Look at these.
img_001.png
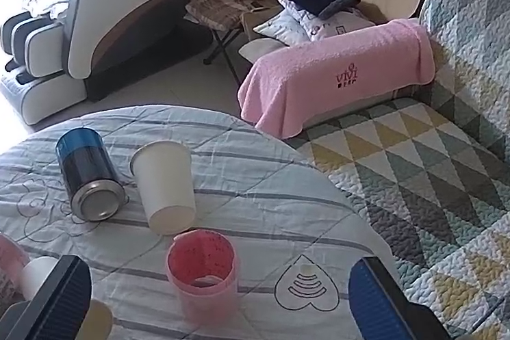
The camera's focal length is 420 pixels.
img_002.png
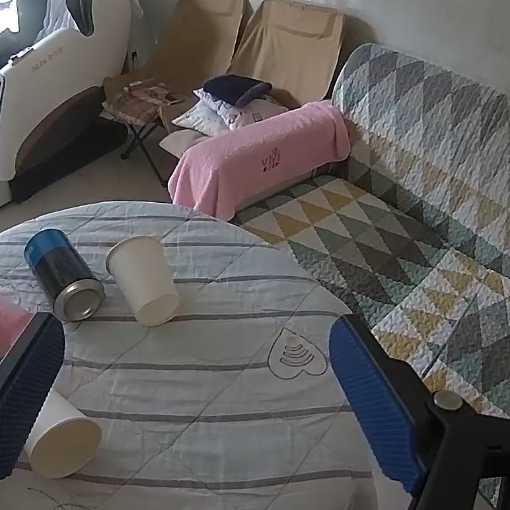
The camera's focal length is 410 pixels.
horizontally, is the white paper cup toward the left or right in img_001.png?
Left
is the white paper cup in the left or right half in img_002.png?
Left
